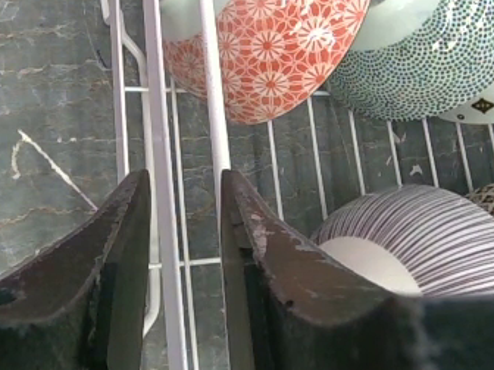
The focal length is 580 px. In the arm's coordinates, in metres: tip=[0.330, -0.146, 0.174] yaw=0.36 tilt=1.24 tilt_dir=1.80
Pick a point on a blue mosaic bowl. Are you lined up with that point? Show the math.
Blue mosaic bowl: at (450, 22)
Spot straight below the gripper: (73, 246)
Offset right in the picture ≈ 0.134 m
Offset up in the picture ≈ 0.085 m
Picture right, in the arm's axes = (cos(yaw), sin(yaw)) = (cos(0.36), sin(0.36)) = (0.936, 0.352)
Picture up, in the arm's axes = (-sin(yaw), cos(yaw)) = (-0.352, 0.936)
Move = offset right × picture right + offset up × picture up = 0.134 × (0.936, 0.352) + 0.085 × (-0.352, 0.936) = (0.096, 0.127) m
Goal = tip + move = (0.330, -0.146) + (0.096, 0.127) = (0.426, -0.019) m
Distance to move = √(0.096² + 0.127²) = 0.159 m
Lined up (within 0.02 m)? 0.159 ≥ 0.02, so no
